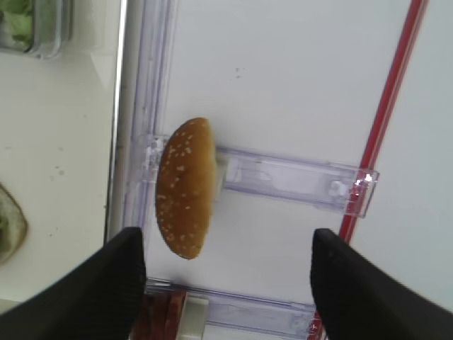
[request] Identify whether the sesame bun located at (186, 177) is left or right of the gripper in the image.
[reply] Left for the sesame bun located at (186, 177).
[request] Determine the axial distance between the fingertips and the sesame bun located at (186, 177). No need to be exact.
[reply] Something like 7 cm.
